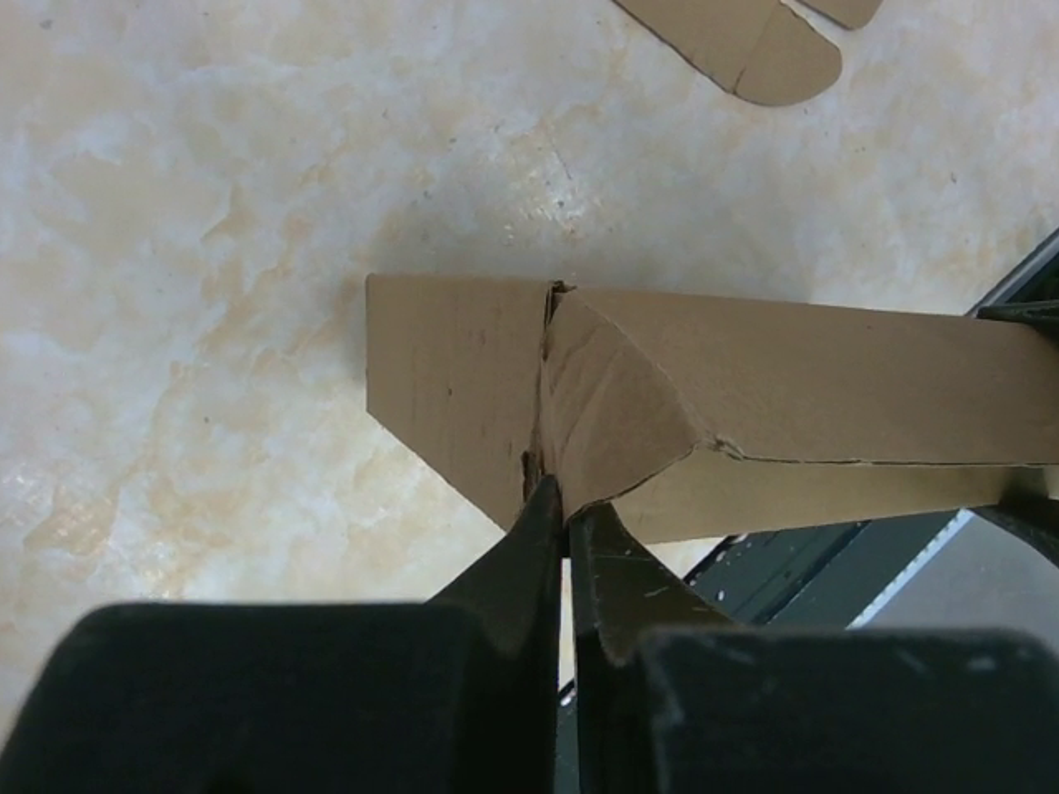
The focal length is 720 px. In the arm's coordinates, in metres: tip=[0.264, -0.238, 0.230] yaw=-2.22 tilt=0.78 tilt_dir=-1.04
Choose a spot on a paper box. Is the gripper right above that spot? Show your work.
Paper box: at (737, 414)
Where the gripper would land: (413, 371)
Offset right in the image ≈ 0.020 m
Offset up in the image ≈ 0.019 m (measured parallel to the ground, though from here the point appears below the landing spot)
Image right, in the arm's axes = (cos(yaw), sin(yaw)) = (cos(-2.22), sin(-2.22)) = (-0.605, -0.797)
Image up, in the arm's axes = (-sin(yaw), cos(yaw)) = (0.797, -0.605)
Move = offset right · image right + offset up · image up = 0.020 · (-0.605, -0.797) + 0.019 · (0.797, -0.605) = (0.003, -0.027) m
Goal = tip + move = (0.264, -0.238) + (0.003, -0.027) = (0.267, -0.265) m
Distance to move = √(0.003² + (-0.027)²) = 0.027 m
Lined up (within 0.02 m)? 0.027 ≥ 0.02, so no
